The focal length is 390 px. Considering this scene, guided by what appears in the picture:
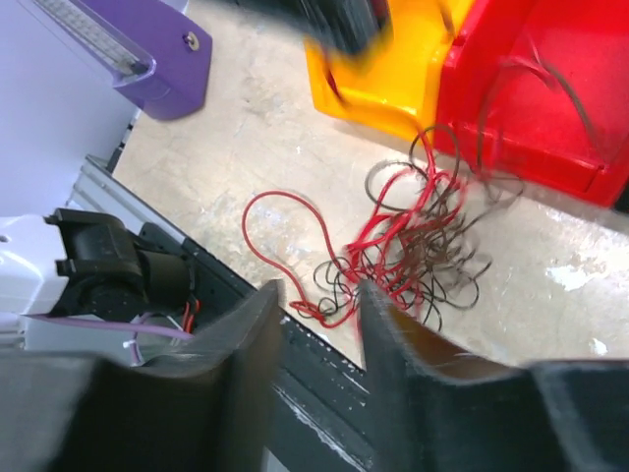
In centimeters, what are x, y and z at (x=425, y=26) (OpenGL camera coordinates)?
(9.1, 19.1, -33.9)

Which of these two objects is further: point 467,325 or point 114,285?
point 114,285

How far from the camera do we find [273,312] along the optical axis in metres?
0.121

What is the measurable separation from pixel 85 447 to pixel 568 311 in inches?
11.54

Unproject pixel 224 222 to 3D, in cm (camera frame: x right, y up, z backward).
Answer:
(-10.7, 2.1, -42.5)

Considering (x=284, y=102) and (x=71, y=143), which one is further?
(x=71, y=143)

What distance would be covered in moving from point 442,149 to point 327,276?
0.480ft

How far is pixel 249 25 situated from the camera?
17.93 inches

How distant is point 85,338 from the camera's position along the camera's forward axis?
50.6 cm

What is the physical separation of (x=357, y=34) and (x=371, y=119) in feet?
0.672

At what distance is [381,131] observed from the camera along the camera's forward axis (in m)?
0.315

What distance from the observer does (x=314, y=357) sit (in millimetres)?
343

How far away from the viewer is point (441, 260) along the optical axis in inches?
11.94

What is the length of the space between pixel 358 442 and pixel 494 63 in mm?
312

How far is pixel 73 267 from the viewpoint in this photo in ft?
0.945

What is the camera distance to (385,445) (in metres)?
0.088

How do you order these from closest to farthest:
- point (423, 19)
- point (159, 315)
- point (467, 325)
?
point (467, 325)
point (423, 19)
point (159, 315)

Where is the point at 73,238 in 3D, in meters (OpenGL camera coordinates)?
(-0.200, 0.003, -0.307)

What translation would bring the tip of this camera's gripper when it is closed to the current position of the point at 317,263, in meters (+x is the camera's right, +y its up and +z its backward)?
(-0.003, -0.002, -0.209)

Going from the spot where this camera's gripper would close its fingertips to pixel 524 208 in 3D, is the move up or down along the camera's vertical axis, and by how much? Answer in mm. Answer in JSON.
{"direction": "up", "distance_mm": 42}

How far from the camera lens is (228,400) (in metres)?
0.067

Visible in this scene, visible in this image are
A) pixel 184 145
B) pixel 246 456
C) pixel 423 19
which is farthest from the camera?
pixel 184 145

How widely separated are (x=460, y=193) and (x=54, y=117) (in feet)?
1.764

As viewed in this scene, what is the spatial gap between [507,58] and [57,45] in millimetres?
529

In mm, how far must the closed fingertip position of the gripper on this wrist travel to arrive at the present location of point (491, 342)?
186

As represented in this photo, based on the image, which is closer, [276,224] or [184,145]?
[276,224]

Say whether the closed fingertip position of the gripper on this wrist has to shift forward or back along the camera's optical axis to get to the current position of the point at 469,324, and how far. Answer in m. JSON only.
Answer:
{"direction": "forward", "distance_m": 0.138}
